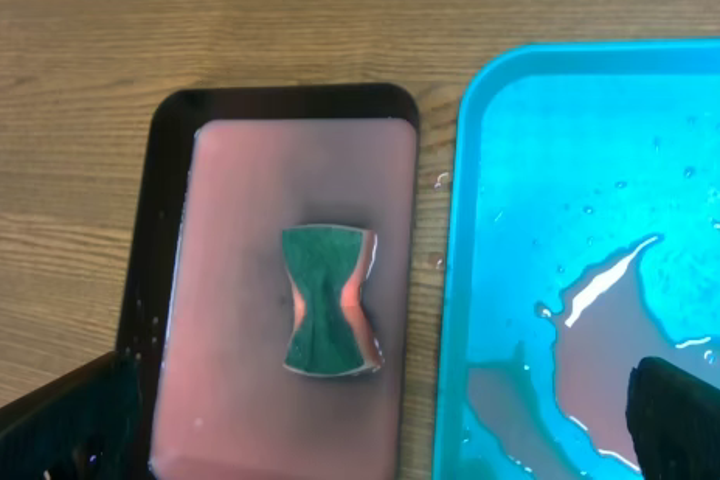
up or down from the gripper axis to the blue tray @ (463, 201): down
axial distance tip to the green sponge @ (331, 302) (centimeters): 17.3
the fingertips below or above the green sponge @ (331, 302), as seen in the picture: below
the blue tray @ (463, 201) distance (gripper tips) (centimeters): 22.2
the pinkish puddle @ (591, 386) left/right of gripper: right
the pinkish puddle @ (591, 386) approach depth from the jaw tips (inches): 5.4
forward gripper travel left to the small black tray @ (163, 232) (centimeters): 23.3
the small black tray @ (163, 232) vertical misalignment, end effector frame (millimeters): down: 100
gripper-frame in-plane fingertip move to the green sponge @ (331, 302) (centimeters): left: 3.1, down: 11.4
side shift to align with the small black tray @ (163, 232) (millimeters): left: 153
